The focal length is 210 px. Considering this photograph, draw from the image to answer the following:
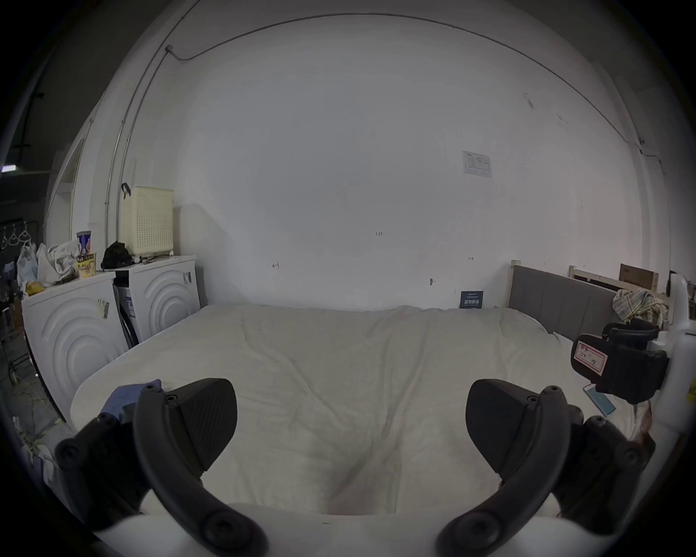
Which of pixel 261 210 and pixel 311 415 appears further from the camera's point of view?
pixel 261 210

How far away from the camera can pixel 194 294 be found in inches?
46.08

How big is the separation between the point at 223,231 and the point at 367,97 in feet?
4.409

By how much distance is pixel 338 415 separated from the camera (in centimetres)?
43.9

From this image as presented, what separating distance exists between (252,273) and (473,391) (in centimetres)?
140.4

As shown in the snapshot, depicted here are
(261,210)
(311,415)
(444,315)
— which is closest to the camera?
(311,415)

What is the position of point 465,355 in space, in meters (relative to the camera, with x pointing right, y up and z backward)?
(0.443, -0.291, -0.666)

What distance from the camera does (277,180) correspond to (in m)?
1.168

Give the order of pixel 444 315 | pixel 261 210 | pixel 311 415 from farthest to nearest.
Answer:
1. pixel 261 210
2. pixel 444 315
3. pixel 311 415

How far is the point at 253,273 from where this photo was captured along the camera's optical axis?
1.290m

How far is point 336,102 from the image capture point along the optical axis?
103.8 cm

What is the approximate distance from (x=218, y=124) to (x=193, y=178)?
472 mm

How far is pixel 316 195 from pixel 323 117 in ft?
1.816

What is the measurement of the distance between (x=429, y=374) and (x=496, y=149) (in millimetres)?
1506

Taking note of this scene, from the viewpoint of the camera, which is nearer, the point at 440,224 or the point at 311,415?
the point at 311,415

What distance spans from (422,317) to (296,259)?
2.691ft

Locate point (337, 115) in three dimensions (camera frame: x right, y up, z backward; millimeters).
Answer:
(-69, 1051, -1059)

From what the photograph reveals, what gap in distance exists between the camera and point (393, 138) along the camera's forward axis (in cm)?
107.1

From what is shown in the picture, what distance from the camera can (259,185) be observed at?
1180 mm

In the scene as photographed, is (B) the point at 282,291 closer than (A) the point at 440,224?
No

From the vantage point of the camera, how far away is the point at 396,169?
111.1 centimetres

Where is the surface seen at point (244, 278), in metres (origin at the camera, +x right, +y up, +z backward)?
(-0.709, 0.005, -1.301)

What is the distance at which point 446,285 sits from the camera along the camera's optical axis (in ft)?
4.007
